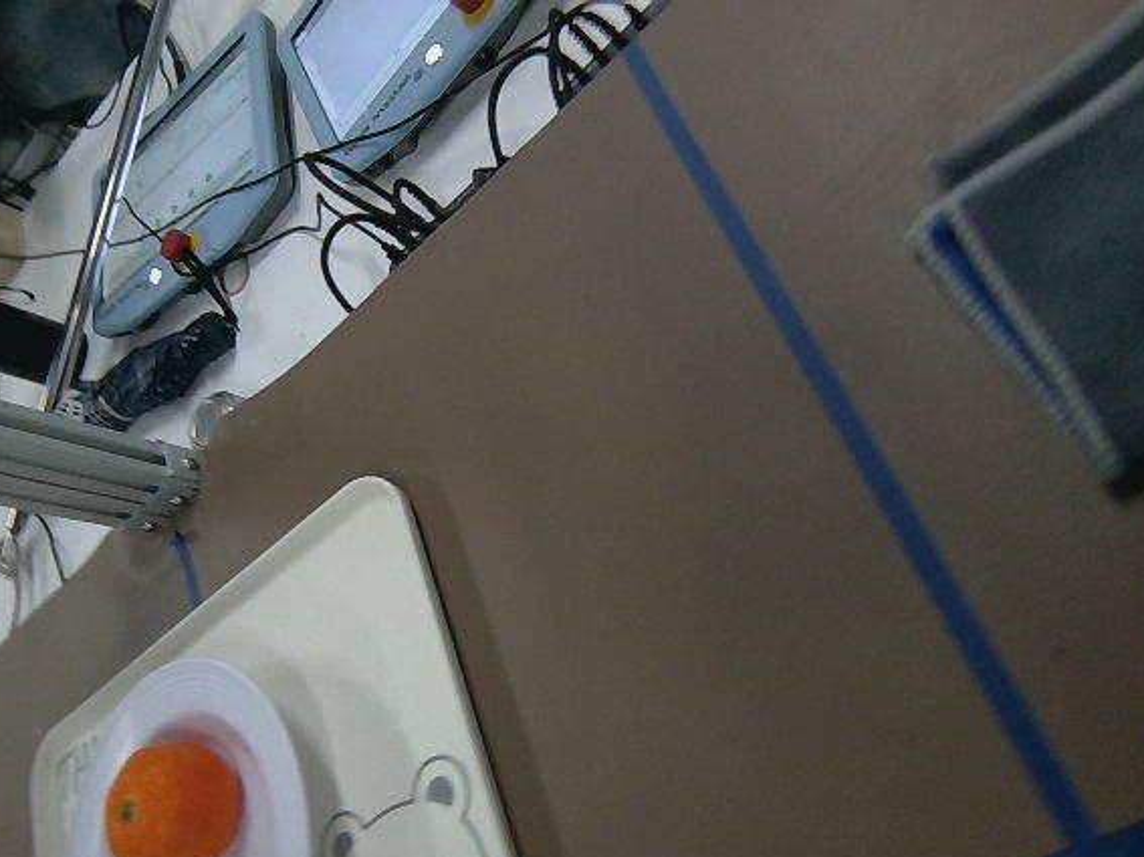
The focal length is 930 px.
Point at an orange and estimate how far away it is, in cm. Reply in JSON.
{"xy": [174, 807], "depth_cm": 48.3}
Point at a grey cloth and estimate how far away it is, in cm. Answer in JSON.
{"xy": [1044, 232], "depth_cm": 31.3}
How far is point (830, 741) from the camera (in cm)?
33.2
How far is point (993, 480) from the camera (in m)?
0.317
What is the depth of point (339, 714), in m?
0.490
